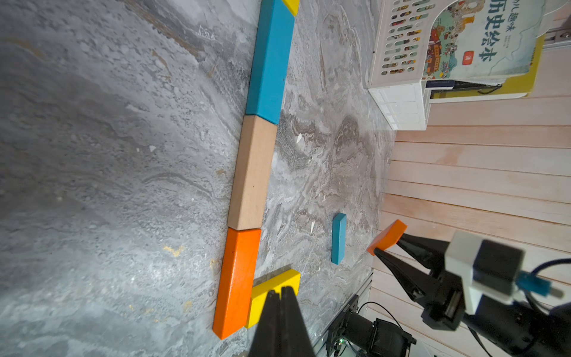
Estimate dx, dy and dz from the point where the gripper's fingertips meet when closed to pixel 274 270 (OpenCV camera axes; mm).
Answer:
(-7, 48, 145)

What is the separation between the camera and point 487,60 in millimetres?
353

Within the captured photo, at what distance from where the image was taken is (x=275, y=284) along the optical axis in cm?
22.5

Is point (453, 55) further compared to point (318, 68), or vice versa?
point (453, 55)

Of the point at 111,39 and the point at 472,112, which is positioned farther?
the point at 472,112

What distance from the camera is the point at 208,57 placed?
13.8 centimetres

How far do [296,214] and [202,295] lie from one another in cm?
13.7

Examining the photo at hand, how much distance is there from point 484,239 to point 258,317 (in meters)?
0.224

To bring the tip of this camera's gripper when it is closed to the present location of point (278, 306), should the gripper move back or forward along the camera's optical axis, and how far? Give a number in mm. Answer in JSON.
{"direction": "back", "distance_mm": 18}

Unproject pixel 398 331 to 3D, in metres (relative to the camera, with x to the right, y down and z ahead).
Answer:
(0.271, 0.318, 0.456)

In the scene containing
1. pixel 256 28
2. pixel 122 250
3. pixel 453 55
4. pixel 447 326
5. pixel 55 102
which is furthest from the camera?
pixel 453 55

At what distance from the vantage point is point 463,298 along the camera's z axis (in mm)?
223

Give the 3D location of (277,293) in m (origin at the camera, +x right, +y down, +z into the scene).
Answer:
(-0.001, 0.045, 0.086)

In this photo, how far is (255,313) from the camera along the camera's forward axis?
7.82 inches

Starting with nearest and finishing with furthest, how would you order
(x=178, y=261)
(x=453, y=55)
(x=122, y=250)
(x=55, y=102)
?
(x=55, y=102)
(x=122, y=250)
(x=178, y=261)
(x=453, y=55)

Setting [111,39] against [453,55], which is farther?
[453,55]

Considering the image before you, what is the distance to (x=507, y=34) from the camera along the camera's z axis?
13.27 inches

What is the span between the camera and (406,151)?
0.725 meters

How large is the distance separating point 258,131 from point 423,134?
75.4 centimetres

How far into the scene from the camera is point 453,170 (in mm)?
649

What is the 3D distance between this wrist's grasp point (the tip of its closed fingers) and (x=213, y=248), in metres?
0.090

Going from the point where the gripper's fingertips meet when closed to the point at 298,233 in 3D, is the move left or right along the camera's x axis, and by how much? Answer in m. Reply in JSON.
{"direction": "right", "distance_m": 0.024}

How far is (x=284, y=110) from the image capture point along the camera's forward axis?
0.209m

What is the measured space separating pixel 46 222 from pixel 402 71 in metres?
0.476

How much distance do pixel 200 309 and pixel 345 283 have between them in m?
0.411

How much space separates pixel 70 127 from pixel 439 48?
0.532 meters

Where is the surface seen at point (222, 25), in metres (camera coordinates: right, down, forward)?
(-0.041, -0.105, 0.143)
